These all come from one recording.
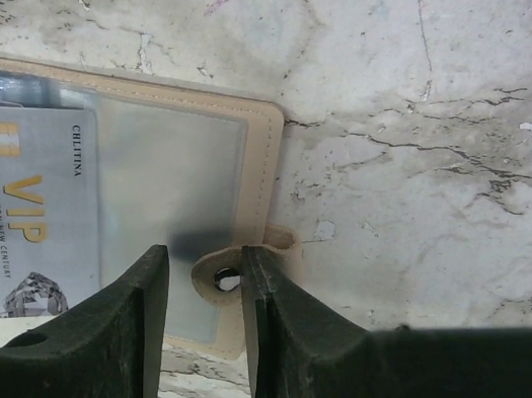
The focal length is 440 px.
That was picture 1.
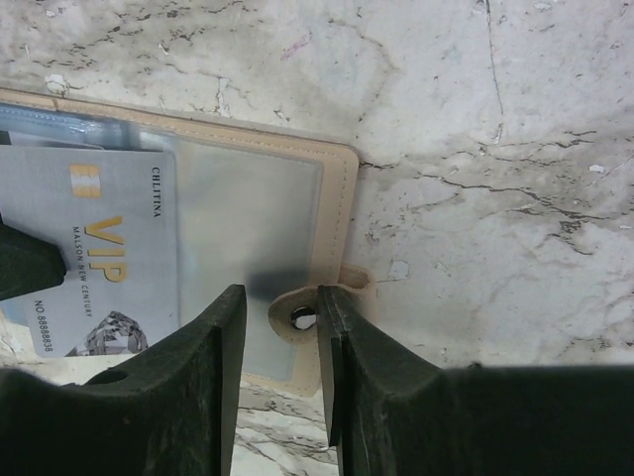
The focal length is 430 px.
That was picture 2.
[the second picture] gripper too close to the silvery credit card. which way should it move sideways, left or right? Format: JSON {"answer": "right"}
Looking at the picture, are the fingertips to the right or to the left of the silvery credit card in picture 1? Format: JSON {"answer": "right"}
